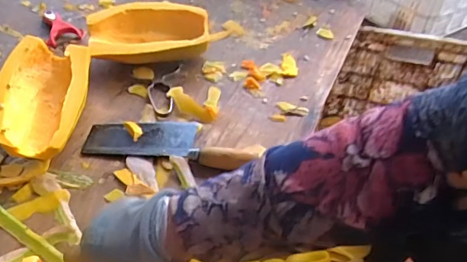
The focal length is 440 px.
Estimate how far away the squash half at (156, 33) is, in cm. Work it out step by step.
Edges: (87, 33), (209, 33)
Actual size ≈ 22.5 cm
Size in pixels = 209 − 87 = 122 px
Distance = focal length × actual size ÷ size in pixels = 440 × 22.5 ÷ 122 = 81.1 cm
